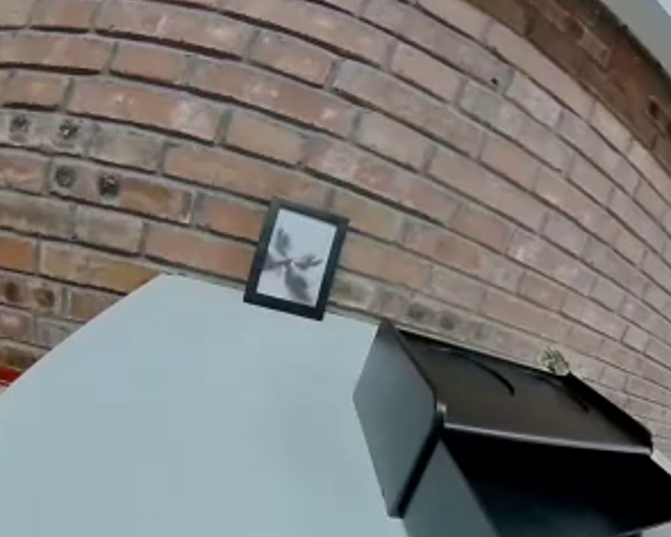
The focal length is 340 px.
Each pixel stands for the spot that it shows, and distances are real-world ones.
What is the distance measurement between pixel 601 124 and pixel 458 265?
0.394 meters

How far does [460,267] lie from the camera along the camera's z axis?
553 mm

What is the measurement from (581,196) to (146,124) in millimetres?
702

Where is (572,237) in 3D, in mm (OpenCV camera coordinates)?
(433, -82, 560)

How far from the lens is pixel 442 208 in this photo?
1.748 feet

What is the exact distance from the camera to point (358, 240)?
0.530 m

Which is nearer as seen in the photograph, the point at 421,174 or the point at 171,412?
the point at 171,412

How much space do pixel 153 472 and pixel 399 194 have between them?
0.464 metres

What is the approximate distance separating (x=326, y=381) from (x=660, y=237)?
802 millimetres

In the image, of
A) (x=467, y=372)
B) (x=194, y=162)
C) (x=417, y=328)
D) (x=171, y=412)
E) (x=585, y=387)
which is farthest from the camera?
(x=417, y=328)

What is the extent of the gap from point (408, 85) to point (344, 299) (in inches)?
13.06

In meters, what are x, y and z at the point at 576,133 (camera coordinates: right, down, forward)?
(0.403, -0.270, 0.525)

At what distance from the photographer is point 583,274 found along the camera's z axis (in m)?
0.576

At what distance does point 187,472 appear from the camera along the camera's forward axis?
16.9 cm

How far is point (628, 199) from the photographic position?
0.556 m

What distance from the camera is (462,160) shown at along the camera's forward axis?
52.2 centimetres

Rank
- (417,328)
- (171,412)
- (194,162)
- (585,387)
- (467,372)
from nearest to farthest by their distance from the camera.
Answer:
1. (171,412)
2. (467,372)
3. (585,387)
4. (194,162)
5. (417,328)

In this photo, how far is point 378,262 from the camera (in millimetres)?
539

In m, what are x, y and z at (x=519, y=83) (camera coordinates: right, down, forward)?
(0.274, -0.320, 0.504)

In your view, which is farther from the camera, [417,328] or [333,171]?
[417,328]

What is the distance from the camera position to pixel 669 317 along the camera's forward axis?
623 mm

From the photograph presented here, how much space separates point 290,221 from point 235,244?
0.284 ft

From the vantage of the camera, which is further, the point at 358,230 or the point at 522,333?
the point at 522,333
